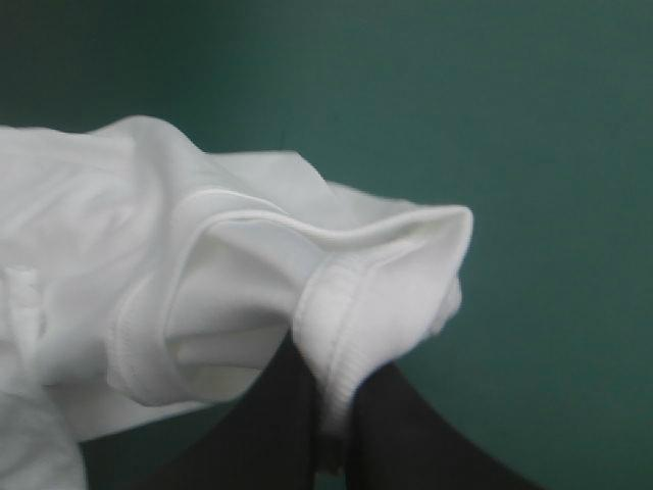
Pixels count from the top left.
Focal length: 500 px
**Question:** Which one is deeper in the image, the T-shirt at 337,338 or the surface at 251,159?
**Answer:** the surface at 251,159

**Question:** which is deeper the surface at 573,436 or the surface at 394,415
**Answer:** the surface at 573,436

**Question:** What depth would a depth sensor at the camera report for the surface at 514,226, in cm?
**Answer:** about 31.4 centimeters

**Question:** What's the depth to the surface at 558,357, in cm?
**Answer:** about 30.5 centimeters

**Question:** please estimate depth for the surface at 501,79
Give it in cm.
**Answer:** about 32.3 centimeters

